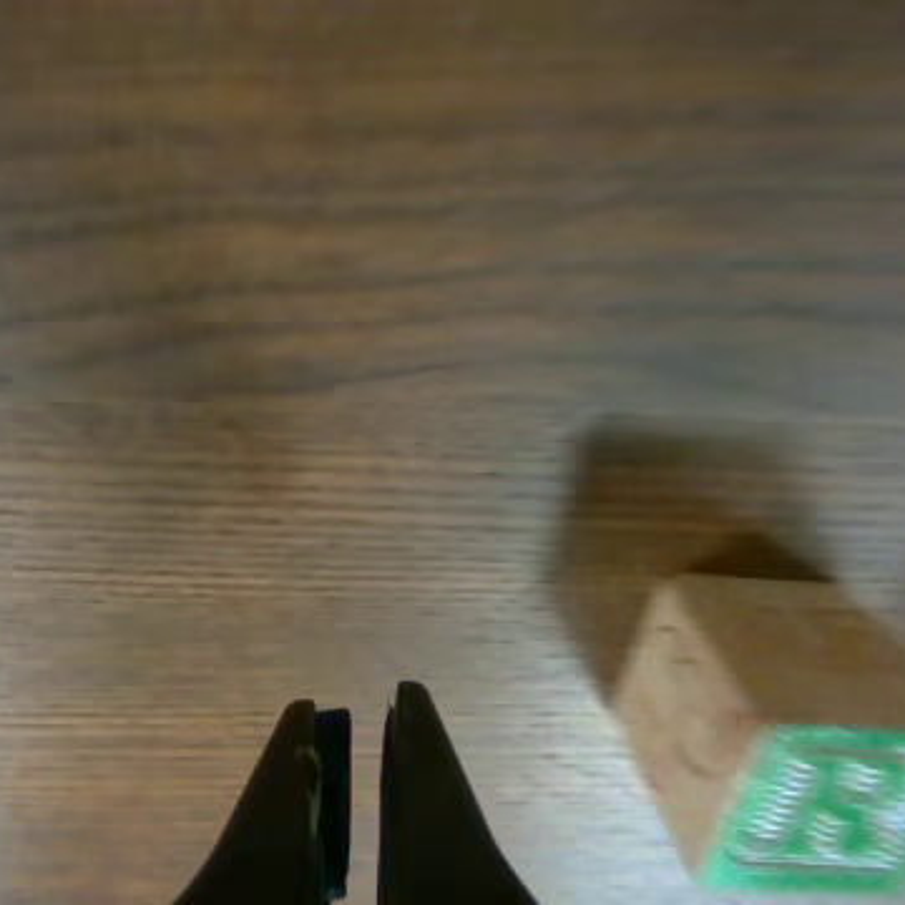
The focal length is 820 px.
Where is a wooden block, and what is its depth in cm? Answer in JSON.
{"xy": [818, 757], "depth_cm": 9.6}
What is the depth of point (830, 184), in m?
0.097
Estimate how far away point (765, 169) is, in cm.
9.6
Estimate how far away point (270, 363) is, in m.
0.103
